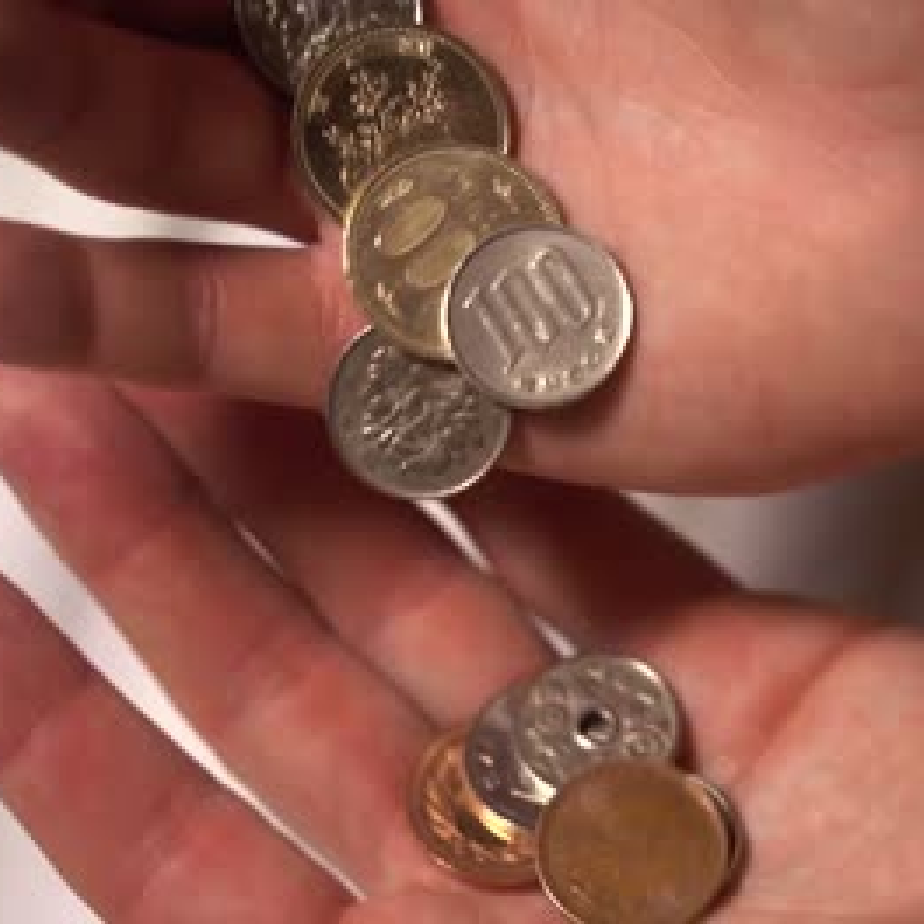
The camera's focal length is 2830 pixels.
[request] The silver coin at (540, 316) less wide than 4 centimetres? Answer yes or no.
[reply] yes
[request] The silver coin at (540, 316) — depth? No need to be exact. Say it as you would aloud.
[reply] thirty-four centimetres
